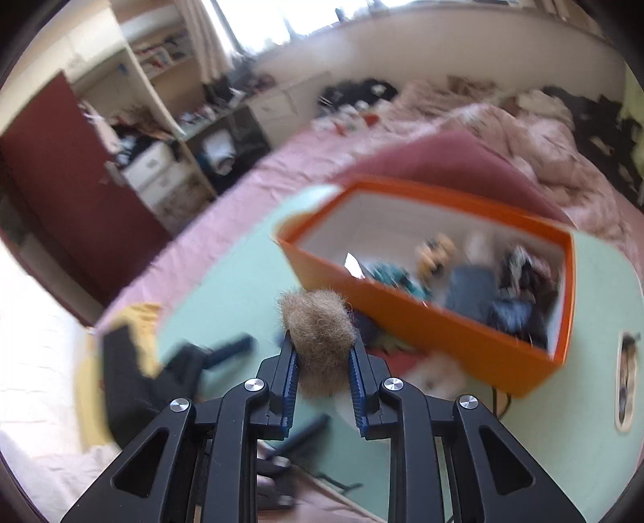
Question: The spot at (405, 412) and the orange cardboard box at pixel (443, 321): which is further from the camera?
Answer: the orange cardboard box at pixel (443, 321)

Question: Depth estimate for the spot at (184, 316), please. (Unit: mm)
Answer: 326 mm

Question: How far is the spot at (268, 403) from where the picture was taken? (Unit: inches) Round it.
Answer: 3 in

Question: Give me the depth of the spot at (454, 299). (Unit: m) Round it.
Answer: 0.18 m

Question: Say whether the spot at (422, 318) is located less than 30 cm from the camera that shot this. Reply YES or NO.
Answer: YES

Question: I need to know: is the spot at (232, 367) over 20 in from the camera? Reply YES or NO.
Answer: NO

